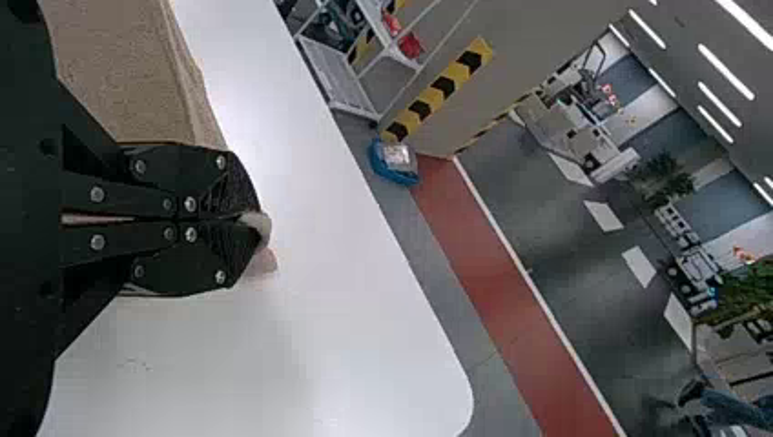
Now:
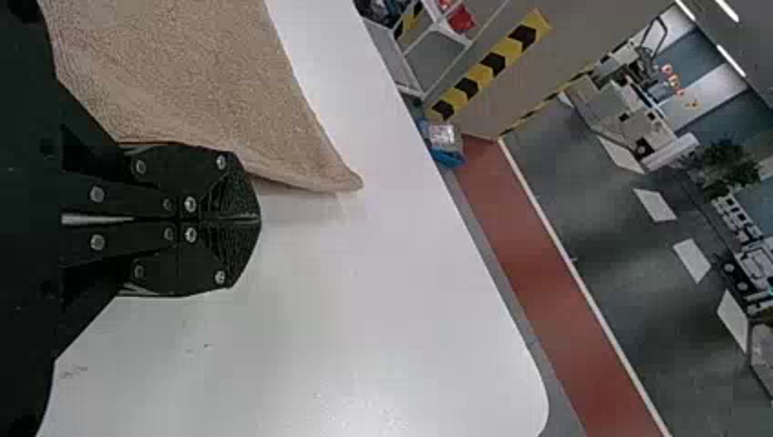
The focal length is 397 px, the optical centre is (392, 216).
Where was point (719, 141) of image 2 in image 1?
[658, 155]
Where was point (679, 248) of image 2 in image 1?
[627, 255]
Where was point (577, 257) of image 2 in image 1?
[532, 268]
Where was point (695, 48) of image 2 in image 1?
[630, 71]
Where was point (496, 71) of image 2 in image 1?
[447, 94]
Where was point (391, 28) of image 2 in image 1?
[345, 53]
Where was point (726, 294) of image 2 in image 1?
[671, 296]
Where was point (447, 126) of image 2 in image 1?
[401, 146]
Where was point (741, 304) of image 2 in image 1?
[685, 306]
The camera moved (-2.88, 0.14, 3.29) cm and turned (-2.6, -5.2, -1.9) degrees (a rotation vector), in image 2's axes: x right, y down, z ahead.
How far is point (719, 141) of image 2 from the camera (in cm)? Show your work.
Same point in image 1: (658, 155)
Lens distortion: small
Corrected for the turn = (658, 155) rotated by (2.6, 5.2, 1.9) degrees = (719, 142)
Shift in y = 142 - 141 = 1 px, too small to triangulate
Depth by eye ≈ 1143.1 cm
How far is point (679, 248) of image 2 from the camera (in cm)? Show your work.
Same point in image 1: (627, 255)
Lens distortion: small
Corrected for the turn = (627, 255) rotated by (2.6, 5.2, 1.9) degrees = (676, 248)
Shift in x = 676 - 679 = -3 px, too small to triangulate
Depth by eye ≈ 561.7 cm
